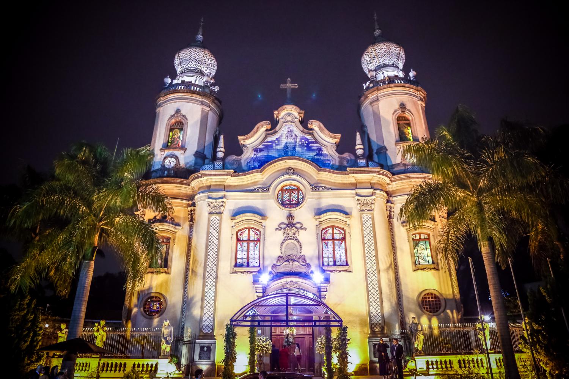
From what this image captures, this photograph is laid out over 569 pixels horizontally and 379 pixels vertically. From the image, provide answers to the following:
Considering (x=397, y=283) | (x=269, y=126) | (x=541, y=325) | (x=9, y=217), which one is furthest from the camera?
(x=269, y=126)

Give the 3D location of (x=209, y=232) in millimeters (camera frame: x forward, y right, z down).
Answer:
(20516, -3834, 2194)

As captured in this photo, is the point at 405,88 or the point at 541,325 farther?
the point at 405,88

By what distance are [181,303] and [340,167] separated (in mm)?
10852

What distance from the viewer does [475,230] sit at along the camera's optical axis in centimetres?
1384

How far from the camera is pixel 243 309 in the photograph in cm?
1712

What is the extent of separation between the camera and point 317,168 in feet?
69.0

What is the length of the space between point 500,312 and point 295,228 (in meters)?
9.96

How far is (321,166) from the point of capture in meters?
22.2

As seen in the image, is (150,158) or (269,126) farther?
(269,126)

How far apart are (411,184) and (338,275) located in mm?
6481

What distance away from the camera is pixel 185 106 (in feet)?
82.9

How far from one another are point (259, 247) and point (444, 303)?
9.20 m

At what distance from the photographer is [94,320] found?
20.8 meters

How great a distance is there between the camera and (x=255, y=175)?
21.4 metres

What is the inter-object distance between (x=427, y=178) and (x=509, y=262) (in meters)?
7.93

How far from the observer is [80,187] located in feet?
50.1

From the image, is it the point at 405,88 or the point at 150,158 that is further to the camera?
the point at 405,88

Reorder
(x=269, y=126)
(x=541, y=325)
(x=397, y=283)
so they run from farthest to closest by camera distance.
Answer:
(x=269, y=126) → (x=397, y=283) → (x=541, y=325)

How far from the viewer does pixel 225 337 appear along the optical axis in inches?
612

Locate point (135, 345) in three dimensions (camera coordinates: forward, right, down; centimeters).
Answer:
(1817, -673, 705)

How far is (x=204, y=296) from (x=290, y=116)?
11124 mm

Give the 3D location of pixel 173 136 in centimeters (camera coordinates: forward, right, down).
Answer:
(2489, -687, -330)
